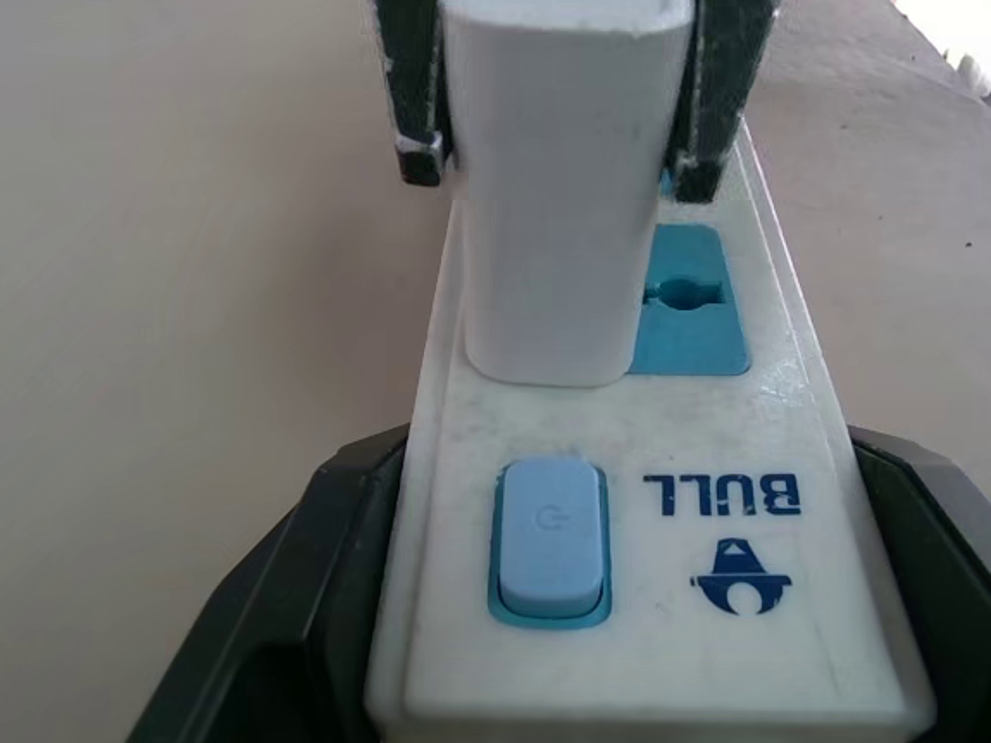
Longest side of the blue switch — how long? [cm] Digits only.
2.0
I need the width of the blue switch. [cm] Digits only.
1.3
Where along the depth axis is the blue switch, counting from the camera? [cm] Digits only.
7.4
